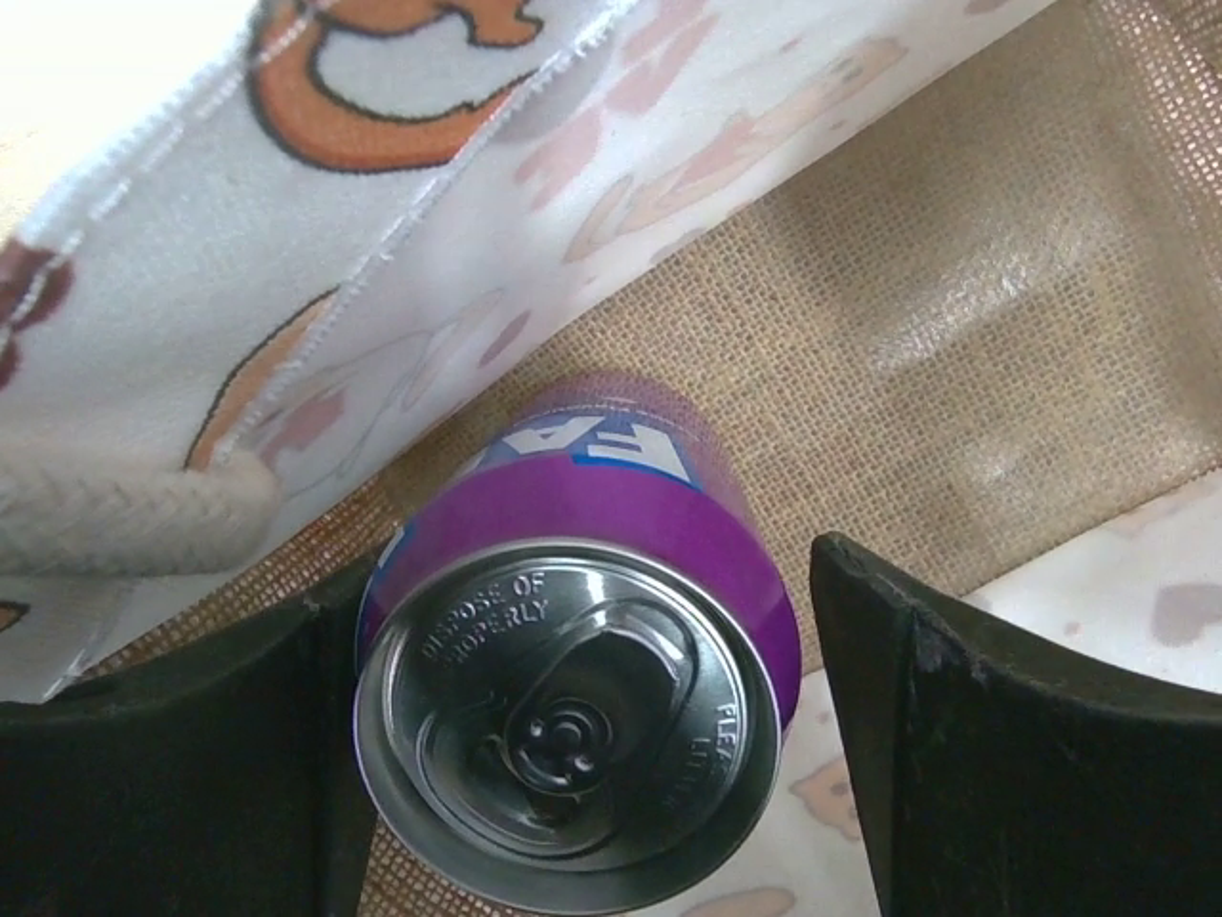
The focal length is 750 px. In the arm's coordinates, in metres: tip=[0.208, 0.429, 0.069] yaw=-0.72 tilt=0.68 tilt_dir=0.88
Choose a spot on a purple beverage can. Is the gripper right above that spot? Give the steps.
Purple beverage can: pixel (579, 648)
Spot straight below the gripper: (617, 548)
Error right in the image ≈ -0.002 m
Error up in the image ≈ 0.007 m (measured in the arm's xy plane; from this camera angle, the point appears below the landing spot)
Image right, in the arm's axes = (cos(yaw), sin(yaw)) = (cos(-0.72), sin(-0.72)) = (0.752, -0.659)
Image up, in the arm's axes = (-sin(yaw), cos(yaw)) = (0.659, 0.752)
Move = error right · image right + error up · image up = -0.002 · (0.752, -0.659) + 0.007 · (0.659, 0.752) = (0.003, 0.007) m
New position = tip + move = (0.208, 0.429) + (0.003, 0.007) = (0.211, 0.436) m
Length of the move = √(0.003² + 0.007²) = 0.008 m
Lined up (within 0.02 m)? 0.008 < 0.02, so yes
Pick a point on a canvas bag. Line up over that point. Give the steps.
Canvas bag: pixel (974, 304)
Spot straight below the gripper: (617, 548)
Error right in the image ≈ 0.087 m
Error up in the image ≈ 0.047 m
Image right, in the arm's axes = (cos(yaw), sin(yaw)) = (cos(-0.72), sin(-0.72)) = (0.752, -0.659)
Image up, in the arm's axes = (-sin(yaw), cos(yaw)) = (0.659, 0.752)
Move = error right · image right + error up · image up = 0.087 · (0.752, -0.659) + 0.047 · (0.659, 0.752) = (0.096, -0.022) m
New position = tip + move = (0.208, 0.429) + (0.096, -0.022) = (0.304, 0.407) m
Length of the move = √(0.096² + (-0.022)²) = 0.098 m
Lined up to begin with (within 0.02 m)? 0.098 ≥ 0.02, so no
